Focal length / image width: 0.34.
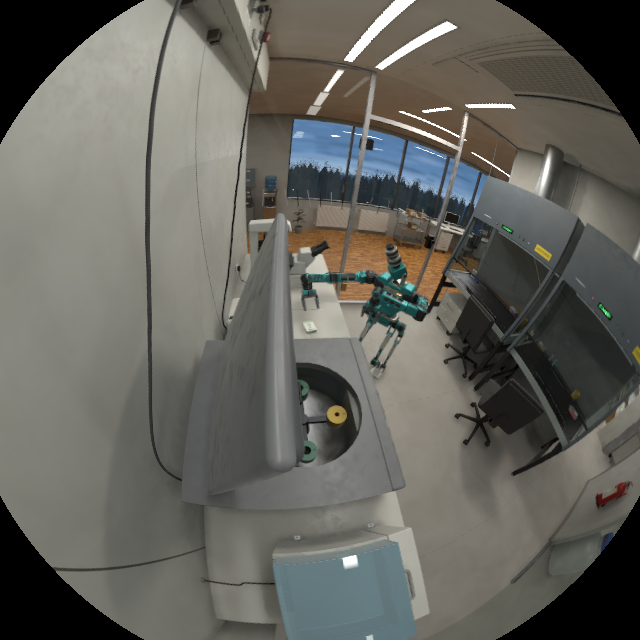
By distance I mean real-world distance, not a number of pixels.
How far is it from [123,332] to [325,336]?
118.8 centimetres

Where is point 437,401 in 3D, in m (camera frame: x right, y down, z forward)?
(1.232, 0.854, 1.974)

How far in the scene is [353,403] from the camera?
0.789m

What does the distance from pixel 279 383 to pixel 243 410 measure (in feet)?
0.267

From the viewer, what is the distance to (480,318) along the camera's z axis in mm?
1802

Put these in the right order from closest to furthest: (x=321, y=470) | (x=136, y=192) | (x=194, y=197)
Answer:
1. (x=136, y=192)
2. (x=321, y=470)
3. (x=194, y=197)

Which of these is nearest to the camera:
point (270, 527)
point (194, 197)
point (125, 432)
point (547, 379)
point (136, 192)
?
point (125, 432)

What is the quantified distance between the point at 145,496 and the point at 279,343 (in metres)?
0.600

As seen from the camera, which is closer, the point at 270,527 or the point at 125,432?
the point at 125,432

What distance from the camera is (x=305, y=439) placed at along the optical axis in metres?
0.715

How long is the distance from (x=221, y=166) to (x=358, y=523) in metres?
1.962

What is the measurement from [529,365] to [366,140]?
2687 mm

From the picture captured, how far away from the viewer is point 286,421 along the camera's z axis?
5.89 inches

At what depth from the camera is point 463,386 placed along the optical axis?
2128 millimetres

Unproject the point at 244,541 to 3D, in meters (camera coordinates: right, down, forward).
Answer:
(-0.302, 0.885, 0.520)

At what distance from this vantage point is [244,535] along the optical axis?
54.2cm

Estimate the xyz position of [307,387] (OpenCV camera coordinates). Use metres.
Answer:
(-0.050, 0.271, 0.855)

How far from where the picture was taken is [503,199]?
1.571 m

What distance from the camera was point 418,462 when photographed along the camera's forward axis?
4.889ft

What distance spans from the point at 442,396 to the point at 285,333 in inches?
94.27

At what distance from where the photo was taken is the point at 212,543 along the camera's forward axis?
0.478 m

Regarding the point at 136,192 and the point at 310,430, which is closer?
the point at 136,192
